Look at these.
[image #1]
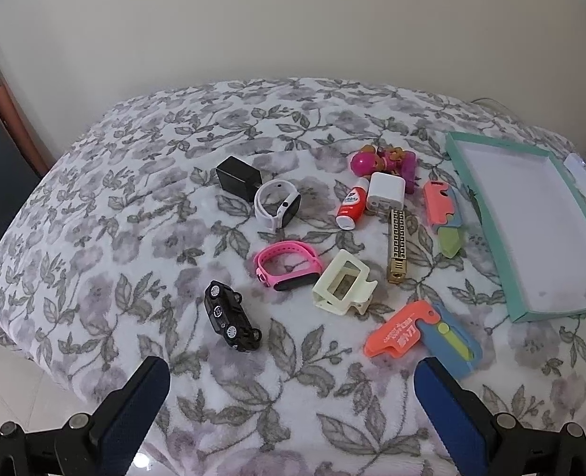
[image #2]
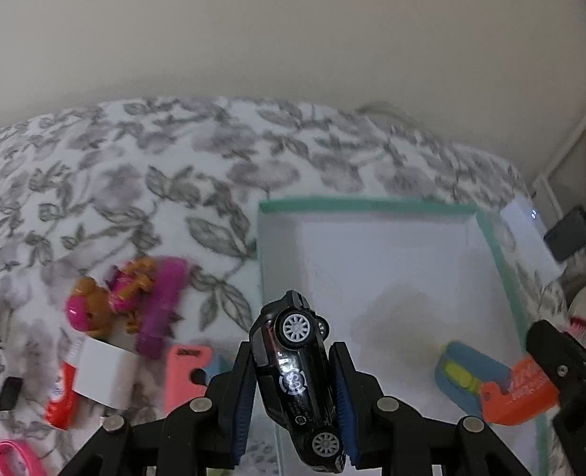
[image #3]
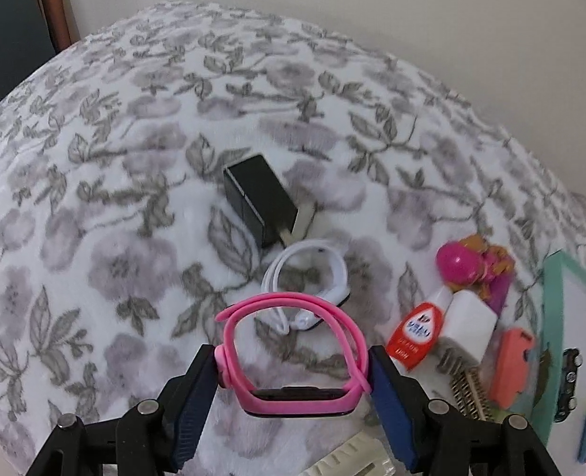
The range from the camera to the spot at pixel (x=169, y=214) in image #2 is 25.1cm.
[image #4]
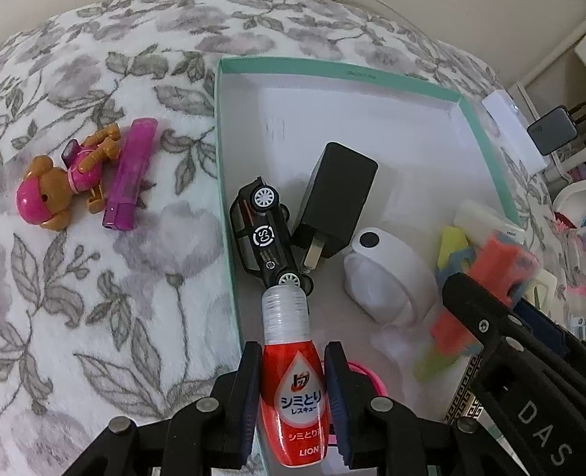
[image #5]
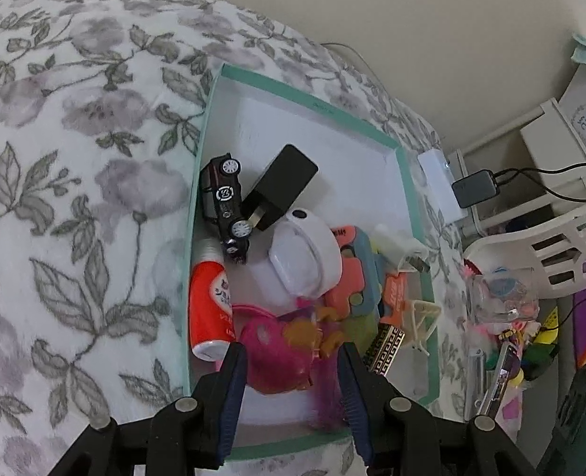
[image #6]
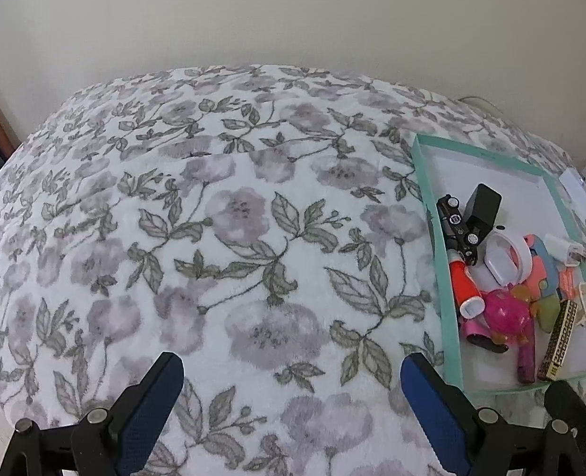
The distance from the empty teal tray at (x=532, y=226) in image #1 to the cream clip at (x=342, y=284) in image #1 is 32.1cm.
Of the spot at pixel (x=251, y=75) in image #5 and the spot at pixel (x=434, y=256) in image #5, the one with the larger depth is the spot at pixel (x=434, y=256) in image #5.
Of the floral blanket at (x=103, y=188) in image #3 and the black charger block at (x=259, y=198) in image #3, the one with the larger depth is the floral blanket.
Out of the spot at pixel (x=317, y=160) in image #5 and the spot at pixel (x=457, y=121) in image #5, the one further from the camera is the spot at pixel (x=457, y=121) in image #5.
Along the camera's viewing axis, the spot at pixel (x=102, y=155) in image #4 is 14.3cm out.
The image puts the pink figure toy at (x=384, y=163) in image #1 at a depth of 34.4cm.
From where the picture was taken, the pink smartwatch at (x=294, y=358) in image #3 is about 17.3cm away.
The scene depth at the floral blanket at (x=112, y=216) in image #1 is 37.7cm.
